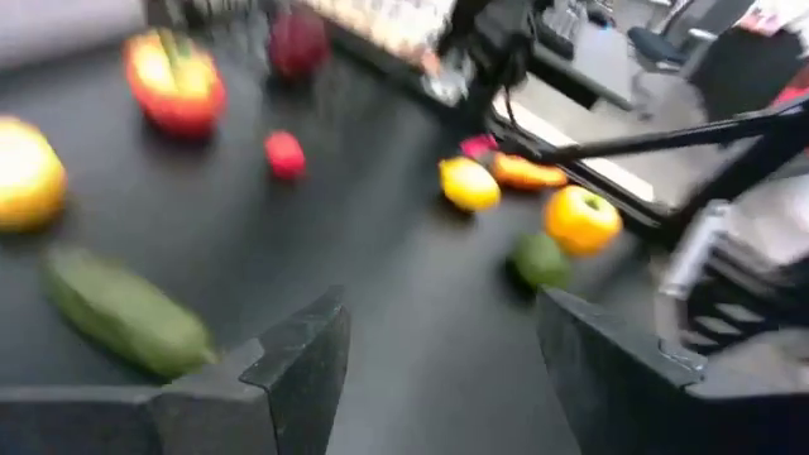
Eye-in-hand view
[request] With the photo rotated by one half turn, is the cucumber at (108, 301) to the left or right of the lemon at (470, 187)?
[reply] right
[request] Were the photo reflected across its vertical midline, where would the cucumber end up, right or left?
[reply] right
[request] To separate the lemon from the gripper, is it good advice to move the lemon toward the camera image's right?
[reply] yes
